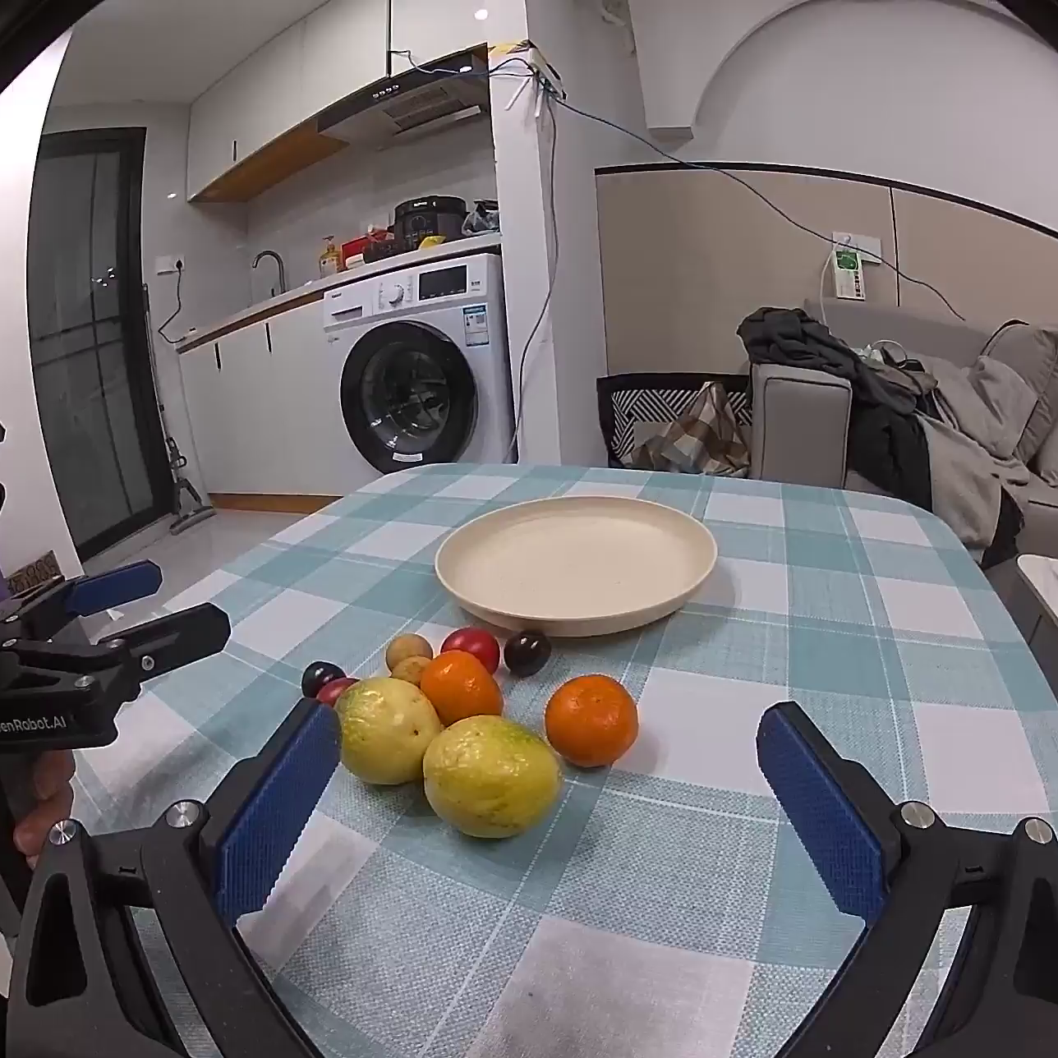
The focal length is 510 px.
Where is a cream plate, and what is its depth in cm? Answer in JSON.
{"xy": [559, 565], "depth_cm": 39.3}
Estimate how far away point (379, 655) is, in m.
0.307
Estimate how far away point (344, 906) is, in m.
0.156
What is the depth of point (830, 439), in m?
0.959
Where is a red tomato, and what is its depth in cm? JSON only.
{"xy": [468, 639], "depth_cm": 27.4}
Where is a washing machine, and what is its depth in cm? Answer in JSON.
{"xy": [413, 339], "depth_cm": 130.2}
